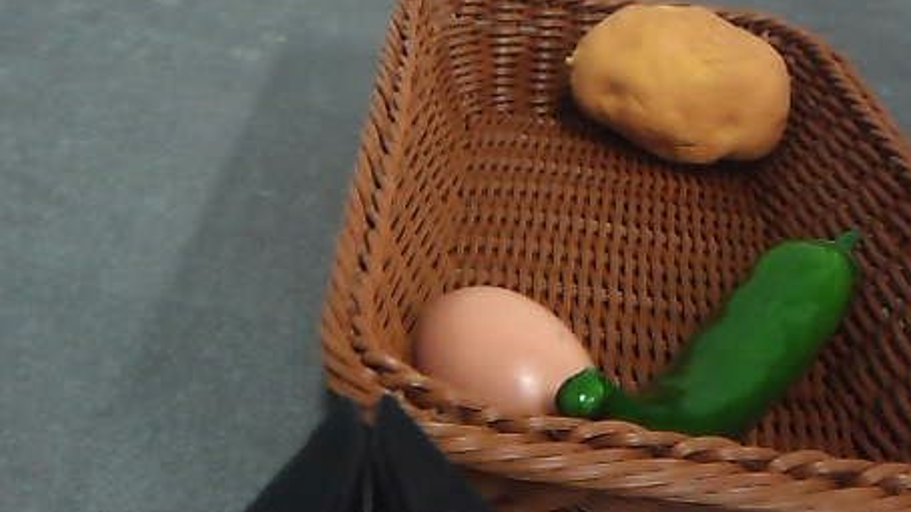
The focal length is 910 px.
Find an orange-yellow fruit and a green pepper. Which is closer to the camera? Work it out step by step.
Orange-yellow fruit: at (679, 83), depth ≈ 36.7 cm
Green pepper: at (745, 344), depth ≈ 26.6 cm
Comparison: 26.6 < 36.7
Answer: green pepper
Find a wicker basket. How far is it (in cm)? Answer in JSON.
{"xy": [454, 145], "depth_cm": 38.7}
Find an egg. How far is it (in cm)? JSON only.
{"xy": [498, 348], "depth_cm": 24.1}
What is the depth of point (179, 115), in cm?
41.9
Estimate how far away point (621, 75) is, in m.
0.377
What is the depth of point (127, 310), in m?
0.306
